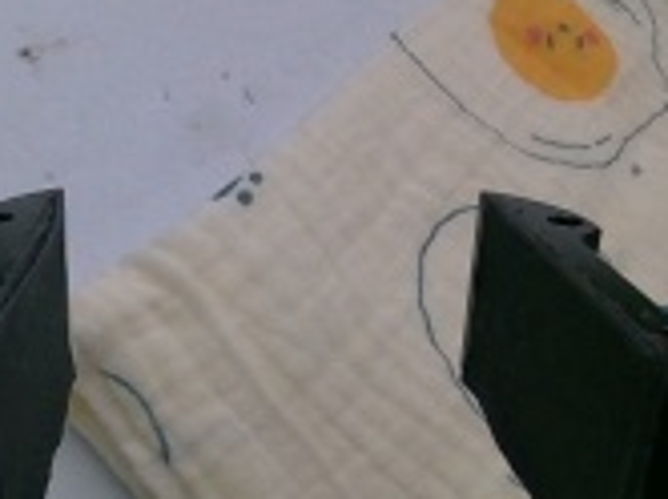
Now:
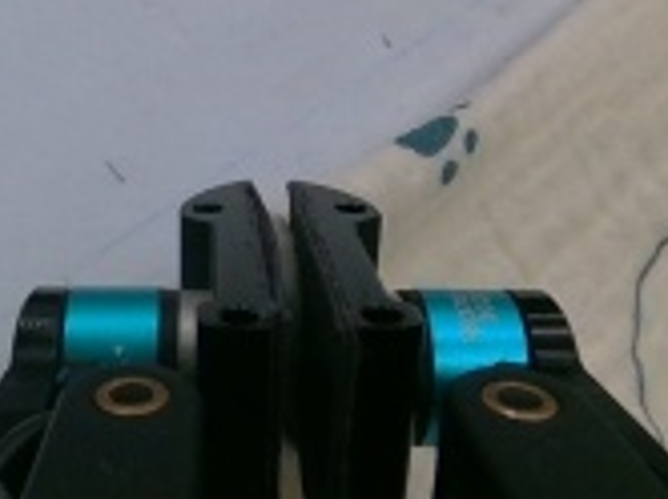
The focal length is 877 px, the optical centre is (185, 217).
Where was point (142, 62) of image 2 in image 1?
out of view
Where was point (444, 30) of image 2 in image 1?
out of view
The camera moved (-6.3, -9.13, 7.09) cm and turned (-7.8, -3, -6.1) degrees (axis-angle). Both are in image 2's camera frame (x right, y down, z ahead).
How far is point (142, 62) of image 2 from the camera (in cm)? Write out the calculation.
In image 1: out of view, so can't triangulate
Estimated depth: about 17.9 cm
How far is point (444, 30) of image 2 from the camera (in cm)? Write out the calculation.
In image 1: out of view, so can't triangulate
Estimated depth: about 18.8 cm
